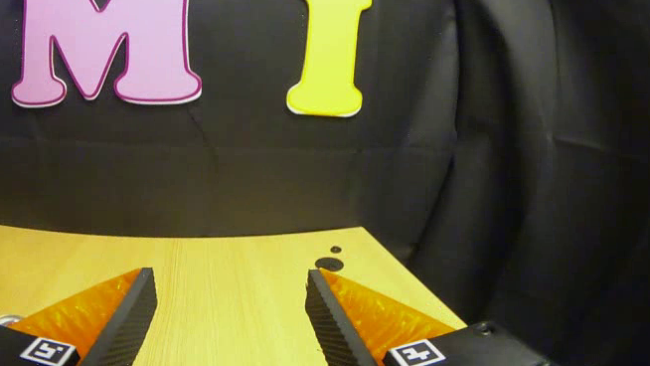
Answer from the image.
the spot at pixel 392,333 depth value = 10 cm
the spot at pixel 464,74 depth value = 78 cm
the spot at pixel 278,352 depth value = 40 cm
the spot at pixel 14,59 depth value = 31 cm
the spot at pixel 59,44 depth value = 34 cm
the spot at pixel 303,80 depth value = 59 cm
